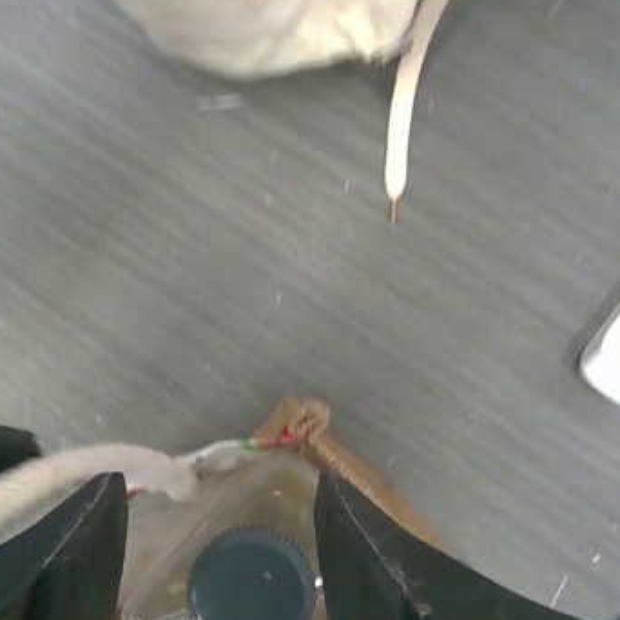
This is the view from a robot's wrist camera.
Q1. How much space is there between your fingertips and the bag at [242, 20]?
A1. 0.222 meters

